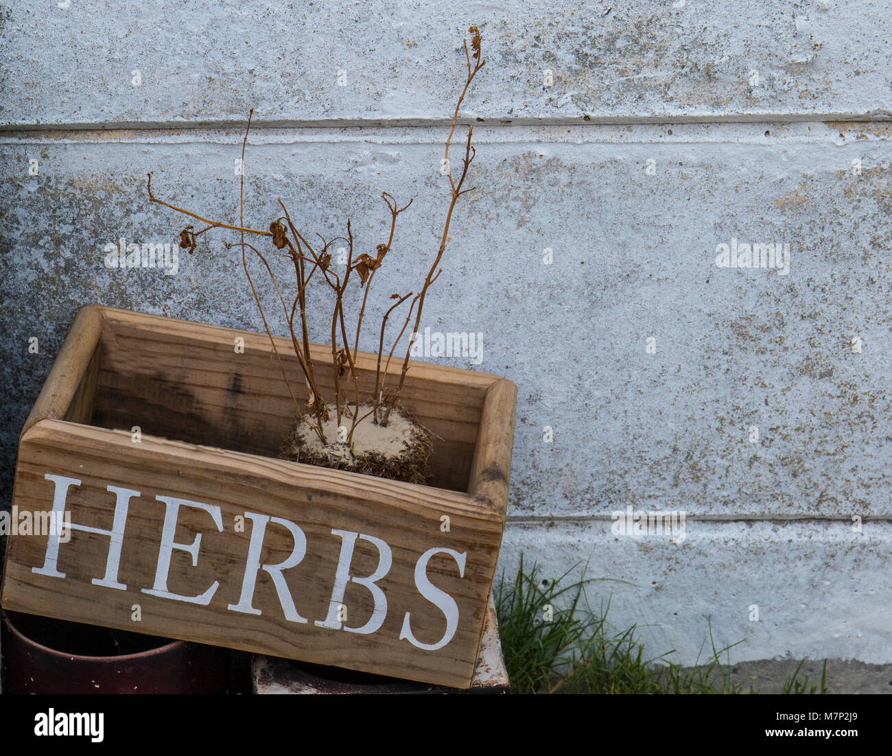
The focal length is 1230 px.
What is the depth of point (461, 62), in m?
0.837
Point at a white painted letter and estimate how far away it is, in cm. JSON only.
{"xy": [86, 529], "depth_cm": 71.1}
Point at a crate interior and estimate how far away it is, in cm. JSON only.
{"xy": [245, 394], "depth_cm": 82.1}
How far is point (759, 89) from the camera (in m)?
0.842
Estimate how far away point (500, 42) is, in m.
0.834
